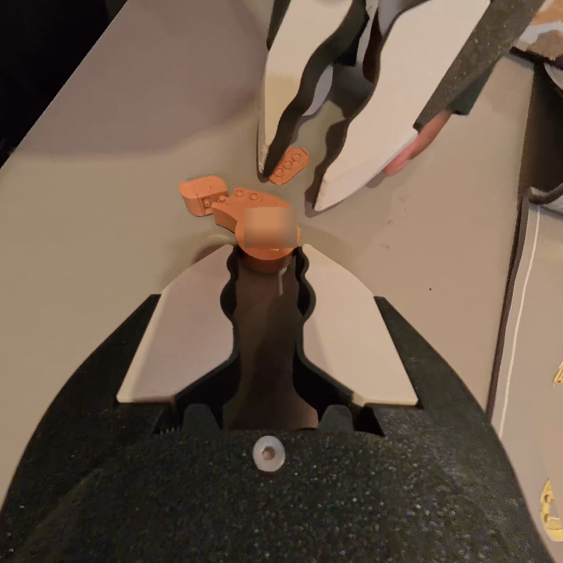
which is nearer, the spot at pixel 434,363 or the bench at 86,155 The spot at pixel 434,363 is closest.
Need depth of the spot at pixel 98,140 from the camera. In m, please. 0.155 metres, roughly.
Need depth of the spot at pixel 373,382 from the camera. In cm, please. About 6.9 centimetres.
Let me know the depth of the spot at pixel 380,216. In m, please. Depth: 0.168 metres.
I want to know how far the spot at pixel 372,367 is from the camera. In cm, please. Approximately 7.3 centimetres.
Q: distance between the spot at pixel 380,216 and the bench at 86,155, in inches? Around 7.2 inches.
